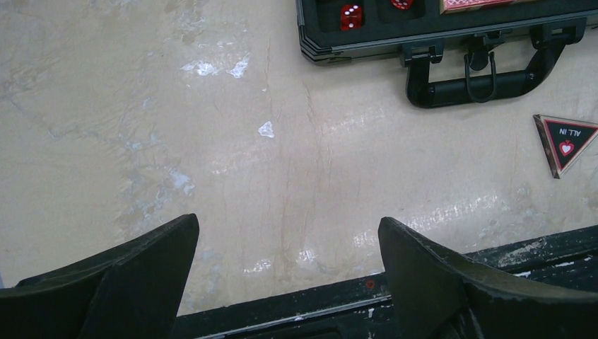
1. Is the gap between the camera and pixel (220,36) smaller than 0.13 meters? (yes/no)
No.
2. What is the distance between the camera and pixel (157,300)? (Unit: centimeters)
10.5
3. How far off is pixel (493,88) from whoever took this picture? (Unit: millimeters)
287
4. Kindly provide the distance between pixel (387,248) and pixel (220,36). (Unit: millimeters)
284
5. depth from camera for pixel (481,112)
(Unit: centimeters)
31.4
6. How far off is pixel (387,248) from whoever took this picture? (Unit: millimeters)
131
